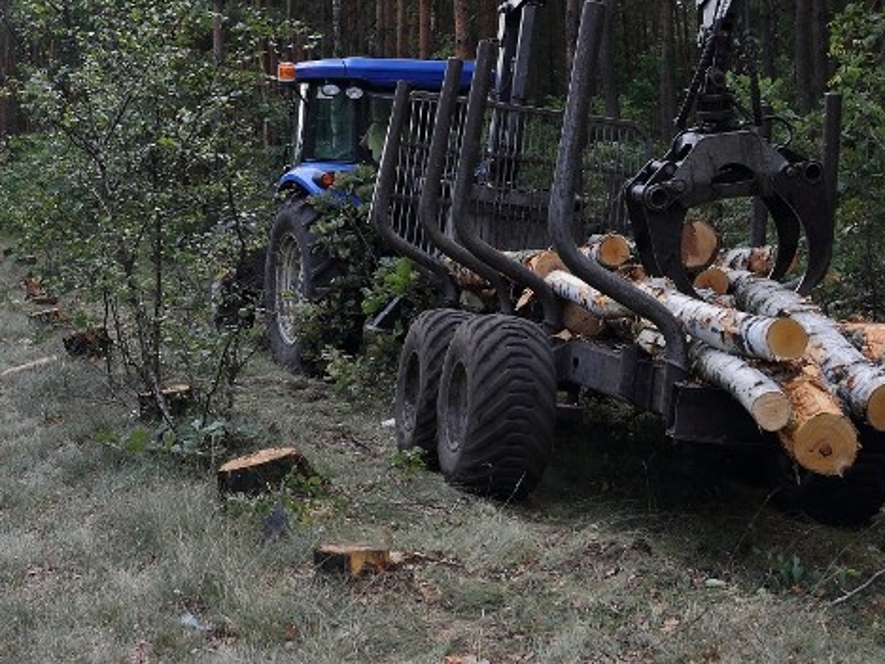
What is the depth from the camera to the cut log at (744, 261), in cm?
694.3
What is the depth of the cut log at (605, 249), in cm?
691.4
